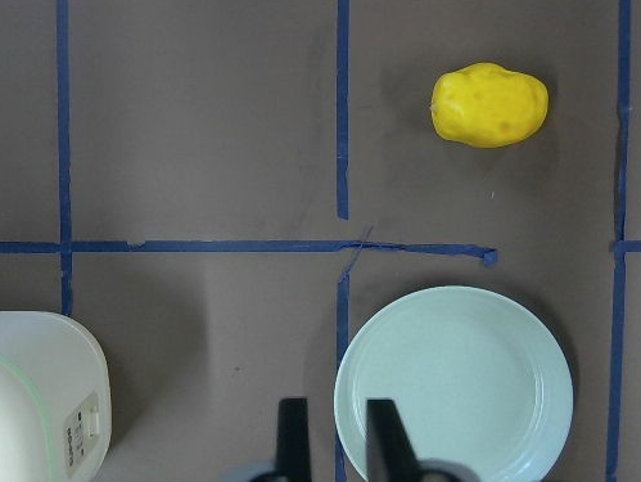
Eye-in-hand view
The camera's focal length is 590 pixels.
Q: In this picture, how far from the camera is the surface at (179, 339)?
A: 53.0 centimetres.
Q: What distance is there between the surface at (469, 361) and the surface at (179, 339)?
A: 25.6 centimetres.
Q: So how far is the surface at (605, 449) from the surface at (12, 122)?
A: 59.8 centimetres.
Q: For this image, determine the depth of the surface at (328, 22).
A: 50.1 centimetres.
